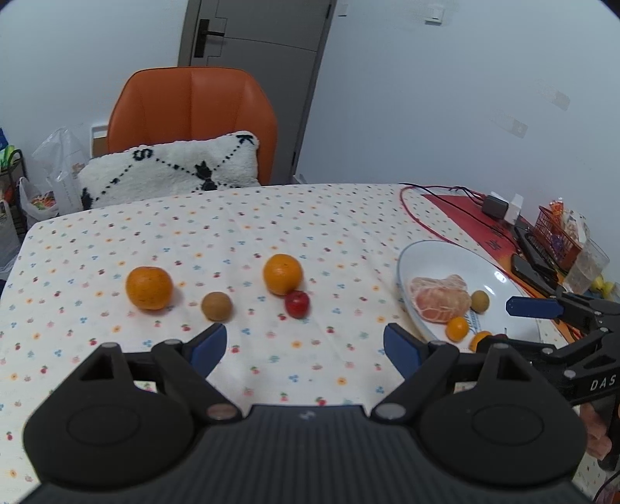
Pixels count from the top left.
1. Would sliding the small red fruit at 295,301 a little rightward in the image bring it nearer to the small orange fruit at 457,328?
yes
2. If the camera pans steadily, which direction, right or left, makes the small red basket at 550,233 drop out of view soonest?
left
3. If the small red fruit at 295,301 started tipping sideways toward the small orange fruit at 457,328, which side of the small red fruit at 295,301, left or right as the camera sees it, would need a brace?
right
4. Is the large orange at 147,286 closer to the image's left edge than to its right edge?
yes
